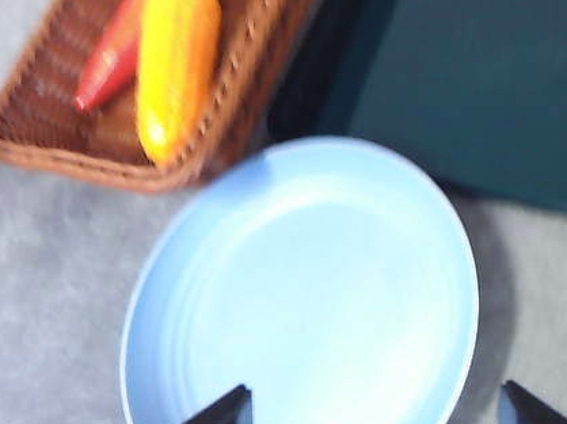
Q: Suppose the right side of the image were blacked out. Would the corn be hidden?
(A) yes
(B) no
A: B
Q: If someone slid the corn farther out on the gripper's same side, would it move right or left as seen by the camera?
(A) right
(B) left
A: B
